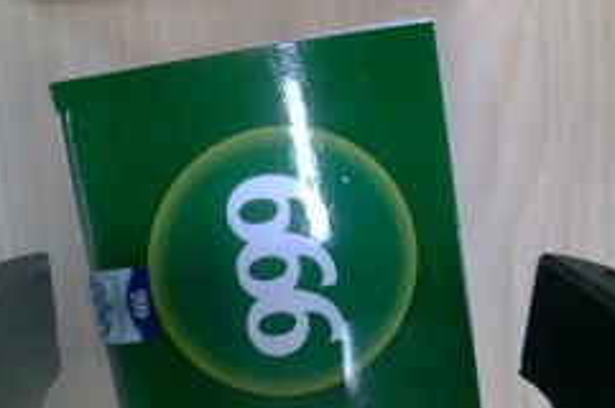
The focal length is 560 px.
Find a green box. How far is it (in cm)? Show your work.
Location: (264, 172)
Opposite edges: (96, 287), (456, 224)
Size in the image = sqrt((456 - 96)**2 + (287 - 224)**2) = 365 px
Actual size ~ 7.4 cm
Depth = focal length * actual size / size in the image = 560 * 7.4 / 365 = 11.4 cm
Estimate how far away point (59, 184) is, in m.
0.182
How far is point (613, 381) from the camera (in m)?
0.077
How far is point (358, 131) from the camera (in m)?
0.110
